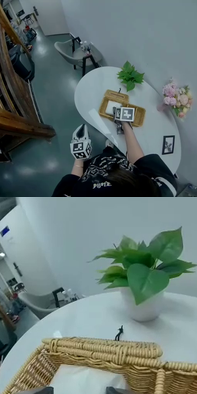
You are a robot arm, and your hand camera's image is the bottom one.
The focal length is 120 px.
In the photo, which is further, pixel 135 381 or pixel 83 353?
pixel 83 353

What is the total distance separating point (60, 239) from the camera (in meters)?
1.157

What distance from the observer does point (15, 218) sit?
6.776ft

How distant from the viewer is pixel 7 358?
0.296 m

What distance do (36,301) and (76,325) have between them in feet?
2.652

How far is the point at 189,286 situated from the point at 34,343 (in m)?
0.513

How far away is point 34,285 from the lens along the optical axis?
2712 millimetres

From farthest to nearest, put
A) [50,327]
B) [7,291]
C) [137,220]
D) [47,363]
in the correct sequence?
[7,291] > [137,220] > [50,327] > [47,363]

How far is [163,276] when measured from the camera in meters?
0.187

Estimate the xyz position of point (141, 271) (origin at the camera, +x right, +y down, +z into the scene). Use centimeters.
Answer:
(6.8, -3.8, 19.9)

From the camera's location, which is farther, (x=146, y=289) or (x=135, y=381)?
(x=146, y=289)

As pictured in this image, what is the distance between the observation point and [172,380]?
0.106 meters

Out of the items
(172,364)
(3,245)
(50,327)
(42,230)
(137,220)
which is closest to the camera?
(172,364)

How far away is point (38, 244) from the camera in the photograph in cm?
223.9

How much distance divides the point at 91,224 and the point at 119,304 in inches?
20.07

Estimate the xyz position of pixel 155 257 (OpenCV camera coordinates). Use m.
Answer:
(0.106, -0.072, 0.230)

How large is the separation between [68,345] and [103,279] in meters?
0.169

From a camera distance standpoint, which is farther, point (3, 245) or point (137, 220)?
point (3, 245)

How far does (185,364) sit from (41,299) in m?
1.203

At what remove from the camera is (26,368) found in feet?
0.470

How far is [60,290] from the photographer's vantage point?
1.298 metres

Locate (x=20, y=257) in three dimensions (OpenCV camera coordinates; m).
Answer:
(-1.655, -0.908, 2.449)

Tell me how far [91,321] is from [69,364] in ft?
0.652
